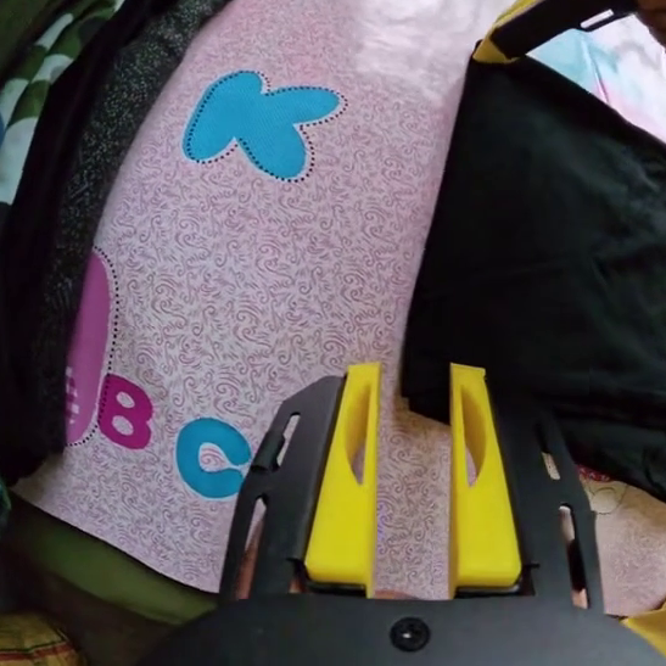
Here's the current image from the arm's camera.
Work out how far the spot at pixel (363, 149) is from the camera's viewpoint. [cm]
about 26.2 cm
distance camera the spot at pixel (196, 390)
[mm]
about 244 mm
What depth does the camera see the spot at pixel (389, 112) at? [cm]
about 26.5 cm
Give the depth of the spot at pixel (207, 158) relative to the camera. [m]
about 0.259 m
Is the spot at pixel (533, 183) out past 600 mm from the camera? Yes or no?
no
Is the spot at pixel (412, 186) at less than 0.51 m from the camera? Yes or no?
yes
